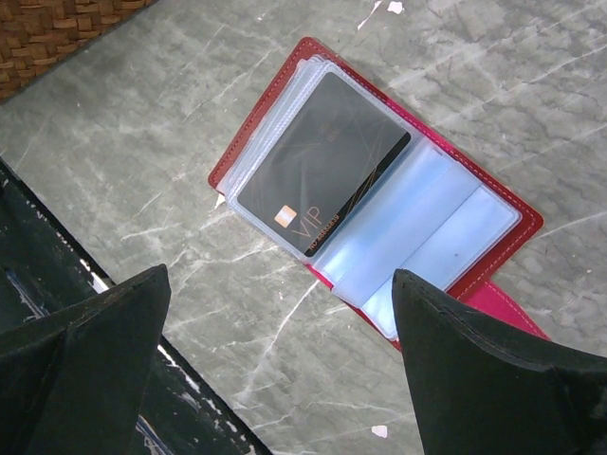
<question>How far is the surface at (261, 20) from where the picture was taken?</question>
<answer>23.6 cm</answer>
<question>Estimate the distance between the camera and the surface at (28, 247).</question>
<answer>31.6 cm</answer>
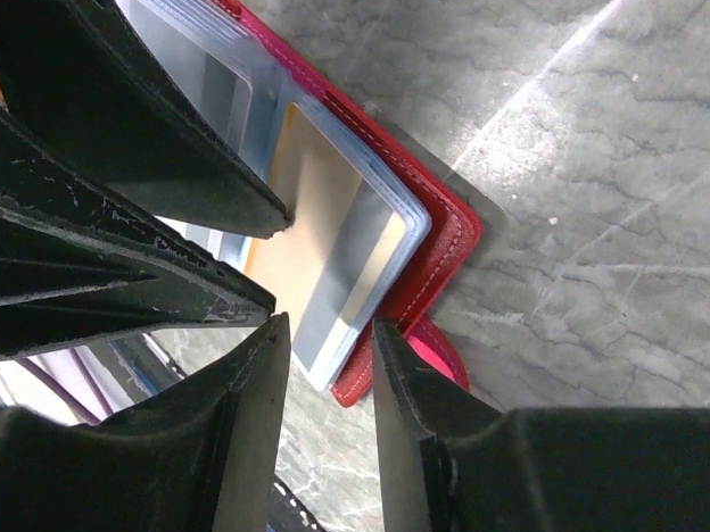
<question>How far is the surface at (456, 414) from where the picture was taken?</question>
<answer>7.6 cm</answer>
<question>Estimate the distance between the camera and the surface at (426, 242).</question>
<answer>13.0 cm</answer>
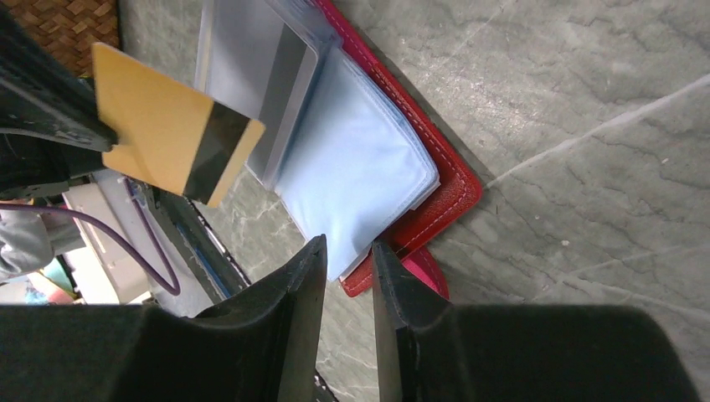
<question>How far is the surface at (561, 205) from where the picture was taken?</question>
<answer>10.1 cm</answer>
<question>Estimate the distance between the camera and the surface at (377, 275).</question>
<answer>10.3 cm</answer>
